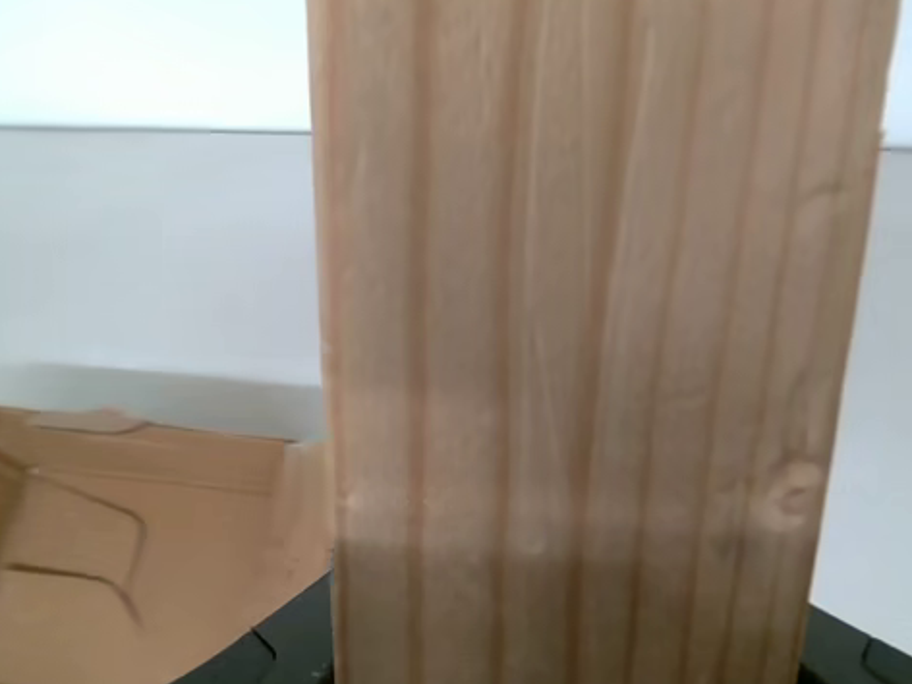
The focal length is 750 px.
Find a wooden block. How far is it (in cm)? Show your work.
Position in the image: (598, 174)
Edge pixels: (333, 430), (833, 430)
Apparent span = 833 - 333 = 500 px
Actual span ≈ 4.1 cm
Depth = focal length · actual span / apparent span = 750 · 4.1 / 500 = 6.1 cm
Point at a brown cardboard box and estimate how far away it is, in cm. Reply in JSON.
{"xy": [43, 565], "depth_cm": 48.8}
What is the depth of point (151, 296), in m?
0.562
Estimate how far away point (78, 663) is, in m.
0.461
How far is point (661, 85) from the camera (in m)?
0.054
